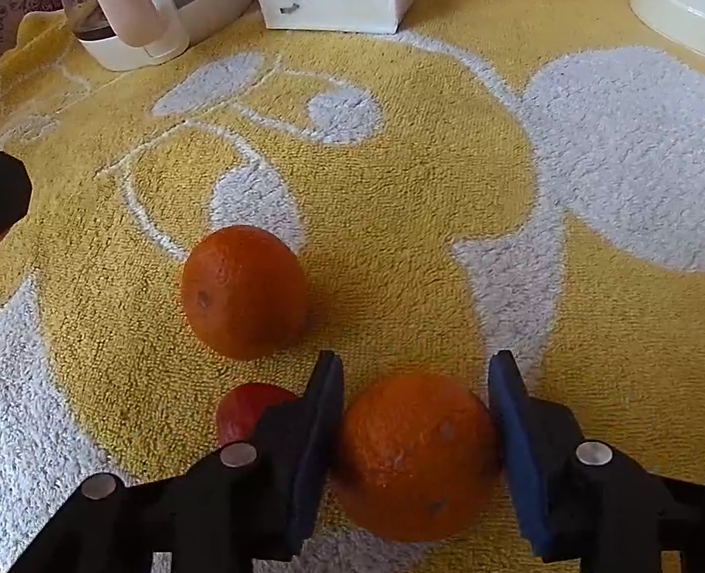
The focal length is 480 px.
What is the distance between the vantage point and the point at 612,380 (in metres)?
0.126

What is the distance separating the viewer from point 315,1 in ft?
0.814

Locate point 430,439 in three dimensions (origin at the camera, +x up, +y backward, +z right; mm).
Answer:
(-31, -92, 15)

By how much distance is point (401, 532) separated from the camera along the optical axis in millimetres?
94

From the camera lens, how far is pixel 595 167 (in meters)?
0.170

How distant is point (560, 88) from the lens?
20.1cm

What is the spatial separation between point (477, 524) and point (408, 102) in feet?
0.564

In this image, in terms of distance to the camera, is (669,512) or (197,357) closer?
(669,512)

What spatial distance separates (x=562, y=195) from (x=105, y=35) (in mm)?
304

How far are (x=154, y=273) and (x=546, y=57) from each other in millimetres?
220

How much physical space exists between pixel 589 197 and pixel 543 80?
81 millimetres

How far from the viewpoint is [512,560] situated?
0.346 feet

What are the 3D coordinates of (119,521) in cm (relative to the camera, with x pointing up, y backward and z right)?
(-4.0, -6.6, -4.0)

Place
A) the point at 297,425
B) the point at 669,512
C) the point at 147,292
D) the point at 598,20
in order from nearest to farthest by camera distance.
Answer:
the point at 669,512, the point at 297,425, the point at 147,292, the point at 598,20

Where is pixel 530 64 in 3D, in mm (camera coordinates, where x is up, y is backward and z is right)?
(114, -215, 90)

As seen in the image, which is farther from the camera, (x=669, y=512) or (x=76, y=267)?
(x=76, y=267)

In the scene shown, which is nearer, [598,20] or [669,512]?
[669,512]

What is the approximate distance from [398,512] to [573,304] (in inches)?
3.54

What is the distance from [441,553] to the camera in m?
0.110

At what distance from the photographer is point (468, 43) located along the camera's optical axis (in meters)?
0.234

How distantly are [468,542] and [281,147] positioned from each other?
16.4cm

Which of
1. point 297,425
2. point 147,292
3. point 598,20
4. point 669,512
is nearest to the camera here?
point 669,512

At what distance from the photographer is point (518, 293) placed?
148 millimetres
